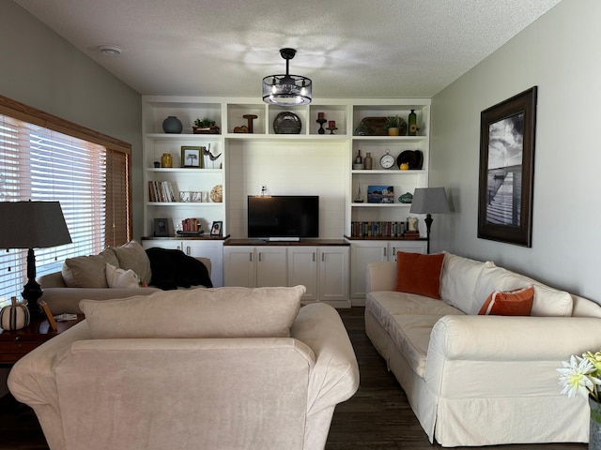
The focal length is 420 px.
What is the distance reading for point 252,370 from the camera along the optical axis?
159 centimetres

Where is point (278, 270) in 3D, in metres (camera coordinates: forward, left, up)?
(5.20, 0.28, -0.57)

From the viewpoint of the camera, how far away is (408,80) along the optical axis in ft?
14.9

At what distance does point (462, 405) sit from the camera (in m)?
2.24

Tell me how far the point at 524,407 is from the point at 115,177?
423 cm

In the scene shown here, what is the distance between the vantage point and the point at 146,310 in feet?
5.39

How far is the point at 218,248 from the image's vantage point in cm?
518

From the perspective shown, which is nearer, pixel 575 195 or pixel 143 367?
pixel 143 367

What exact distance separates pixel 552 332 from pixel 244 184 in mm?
4299

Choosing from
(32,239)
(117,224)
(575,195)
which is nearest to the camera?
(32,239)

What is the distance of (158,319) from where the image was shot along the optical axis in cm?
163

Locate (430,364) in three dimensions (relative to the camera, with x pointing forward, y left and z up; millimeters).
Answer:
(2285, -716, -767)

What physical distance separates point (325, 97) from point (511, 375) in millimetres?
3973

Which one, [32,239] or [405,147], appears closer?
[32,239]

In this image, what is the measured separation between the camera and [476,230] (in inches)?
159

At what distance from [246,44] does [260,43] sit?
0.41 feet

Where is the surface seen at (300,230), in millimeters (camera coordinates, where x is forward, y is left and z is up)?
(5473, -6, -68)

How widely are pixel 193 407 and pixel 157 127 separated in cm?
467

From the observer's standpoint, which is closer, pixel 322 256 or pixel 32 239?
pixel 32 239

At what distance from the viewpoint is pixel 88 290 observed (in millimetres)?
2691

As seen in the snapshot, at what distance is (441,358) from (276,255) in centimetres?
321

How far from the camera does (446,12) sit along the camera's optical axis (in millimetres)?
2930

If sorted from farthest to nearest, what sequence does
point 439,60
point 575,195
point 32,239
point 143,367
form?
1. point 439,60
2. point 575,195
3. point 32,239
4. point 143,367
